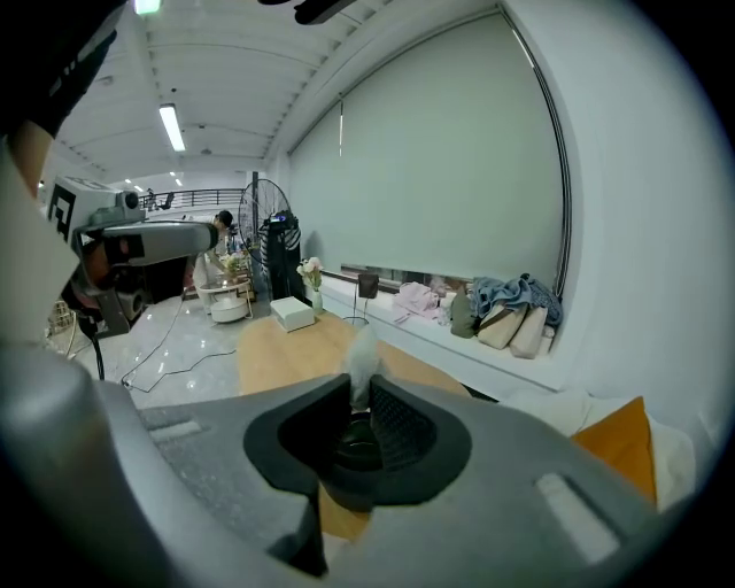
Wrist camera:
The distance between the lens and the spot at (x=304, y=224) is 2330 mm.
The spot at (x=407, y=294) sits 1118 mm from the camera.
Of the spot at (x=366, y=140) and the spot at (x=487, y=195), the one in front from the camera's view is the spot at (x=487, y=195).
